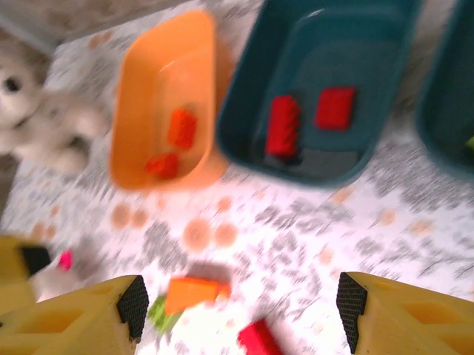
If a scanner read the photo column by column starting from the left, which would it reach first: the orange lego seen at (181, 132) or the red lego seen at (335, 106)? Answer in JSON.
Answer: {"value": "the orange lego"}
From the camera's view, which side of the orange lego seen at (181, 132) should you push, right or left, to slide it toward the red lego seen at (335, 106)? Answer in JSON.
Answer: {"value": "left"}
